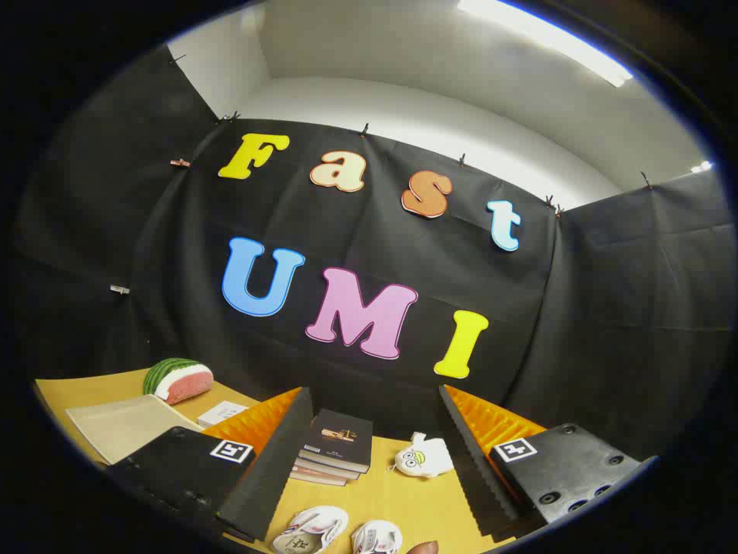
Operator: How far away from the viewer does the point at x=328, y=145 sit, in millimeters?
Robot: It's roughly 1059 mm from the lens.
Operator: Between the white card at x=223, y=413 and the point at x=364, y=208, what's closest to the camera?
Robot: Should be the white card at x=223, y=413.
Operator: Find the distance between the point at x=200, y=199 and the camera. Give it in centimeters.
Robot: The camera is 98.0 cm from the point at x=200, y=199.
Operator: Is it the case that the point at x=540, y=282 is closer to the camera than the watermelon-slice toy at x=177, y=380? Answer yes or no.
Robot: no
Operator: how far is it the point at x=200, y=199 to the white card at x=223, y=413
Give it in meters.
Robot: Somewhere around 1.068 m.
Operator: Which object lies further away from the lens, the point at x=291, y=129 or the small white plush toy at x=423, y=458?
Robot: The point at x=291, y=129 is more distant.
